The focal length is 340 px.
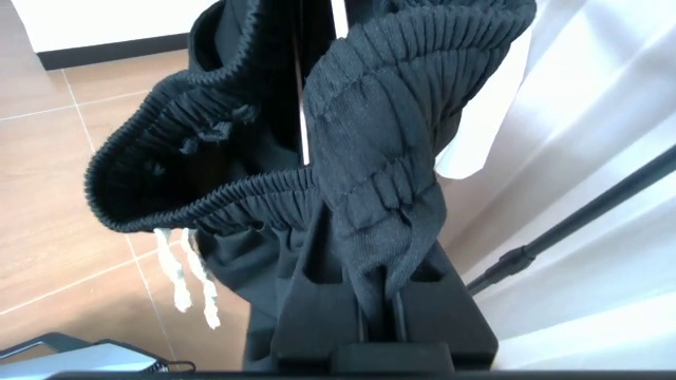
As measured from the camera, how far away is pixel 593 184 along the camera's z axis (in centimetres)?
61.9

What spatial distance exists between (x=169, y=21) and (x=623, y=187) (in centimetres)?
183.0

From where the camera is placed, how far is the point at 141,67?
5.469 ft

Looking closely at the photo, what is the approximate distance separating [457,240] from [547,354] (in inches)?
14.47

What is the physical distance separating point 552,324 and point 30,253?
5.020ft

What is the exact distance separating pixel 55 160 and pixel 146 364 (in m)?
0.957

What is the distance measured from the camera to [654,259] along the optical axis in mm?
608

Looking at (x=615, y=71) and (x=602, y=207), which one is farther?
(x=615, y=71)

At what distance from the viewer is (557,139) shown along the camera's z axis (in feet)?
2.311

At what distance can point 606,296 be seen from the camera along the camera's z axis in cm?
69.5

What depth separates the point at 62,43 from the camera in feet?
4.888

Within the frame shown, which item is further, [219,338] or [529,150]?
[219,338]

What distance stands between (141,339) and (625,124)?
4.255 ft

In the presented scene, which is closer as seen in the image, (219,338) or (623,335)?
(623,335)

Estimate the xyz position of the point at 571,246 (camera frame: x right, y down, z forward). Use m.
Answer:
(0.532, 0.131, 0.762)

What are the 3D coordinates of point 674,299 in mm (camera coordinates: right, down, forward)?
(603, 198, 600)

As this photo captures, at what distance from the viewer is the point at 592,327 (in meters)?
0.746

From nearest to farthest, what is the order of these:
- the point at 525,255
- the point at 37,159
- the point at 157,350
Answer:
the point at 525,255, the point at 157,350, the point at 37,159

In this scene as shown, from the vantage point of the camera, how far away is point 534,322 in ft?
2.861

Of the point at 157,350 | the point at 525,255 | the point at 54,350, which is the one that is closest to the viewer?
the point at 525,255

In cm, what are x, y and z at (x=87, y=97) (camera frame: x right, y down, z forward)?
(-109.5, -40.1, 148.0)

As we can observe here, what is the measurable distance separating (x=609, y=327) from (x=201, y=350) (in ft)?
3.520

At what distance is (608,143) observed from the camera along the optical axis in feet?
1.938
